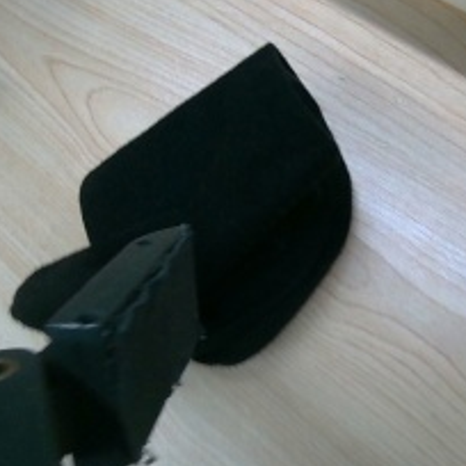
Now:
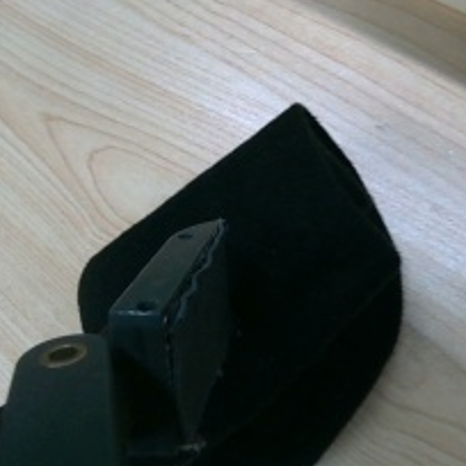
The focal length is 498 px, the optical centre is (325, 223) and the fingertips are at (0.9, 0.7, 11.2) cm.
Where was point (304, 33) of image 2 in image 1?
out of view
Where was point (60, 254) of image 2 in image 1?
[58, 178]
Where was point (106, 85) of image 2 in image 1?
[105, 35]
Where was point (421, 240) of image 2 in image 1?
[371, 170]
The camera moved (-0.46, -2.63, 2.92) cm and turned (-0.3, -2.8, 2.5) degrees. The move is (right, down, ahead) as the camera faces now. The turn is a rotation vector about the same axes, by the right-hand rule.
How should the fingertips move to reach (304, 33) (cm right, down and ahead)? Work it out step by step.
Match in image 1: out of view, so can't triangulate
Depth by eye ≈ 17.9 cm
Right of the camera = (x - centre x) * depth / focal length = (304 - 325) * 17.9 / 498 = -0.8 cm
Down from the camera = (y - centre y) * depth / focal length = (33 - 223) * 17.9 / 498 = -6.8 cm
From the fingertips = (right, down, depth) - fingertips = (-0.8, -6.8, 17.9) - (0.9, 0.7, 11.2) = (-1.7, -7.5, 6.7) cm
Is that point where the fingertips would close? no
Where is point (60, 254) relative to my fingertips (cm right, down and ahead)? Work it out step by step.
Match in image 1: (58, 178)
Lens distortion: small
Without the rotation = (58, 178) rotated by (0.3, 2.8, -2.5) degrees = (87, 187)
Parallax in y = 187 - 254 = -67 px
Pixels from centre = 187 - 223 = -36 px
Depth = (focal length * move down - pixels from centre * move ahead) / parallax = (498 * (-2.63) - (-36) * 2.92) / (-67) = (-1309.74 - (-105.12)) / (-67) = -1204.62 / (-67) = 18.0 cm
Right of the camera = (x - centre x) * depth / focal length = (60 - 325) * 18.0 / 498 = -9.6 cm
Down from the camera = (y - centre y) * depth / focal length = (254 - 223) * 18.0 / 498 = 1.1 cm
From the fingertips = (right, down, depth) - fingertips = (-9.6, 1.1, 18.0) - (0.9, 0.7, 11.2) = (-10.5, 0.4, 6.8) cm
Is that point where the fingertips would close? no
